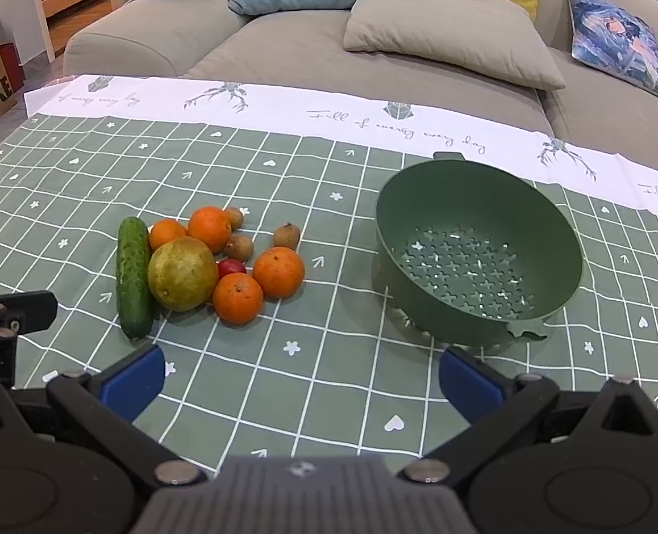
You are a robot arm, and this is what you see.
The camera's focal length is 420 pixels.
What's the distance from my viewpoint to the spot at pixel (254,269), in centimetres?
37.7cm.
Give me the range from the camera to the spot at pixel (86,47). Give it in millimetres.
724mm.
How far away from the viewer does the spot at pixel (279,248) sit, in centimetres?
38.3cm.
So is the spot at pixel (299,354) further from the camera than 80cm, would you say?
No.
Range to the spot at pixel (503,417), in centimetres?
7.3cm.
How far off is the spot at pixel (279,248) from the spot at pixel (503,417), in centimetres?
32.3cm.
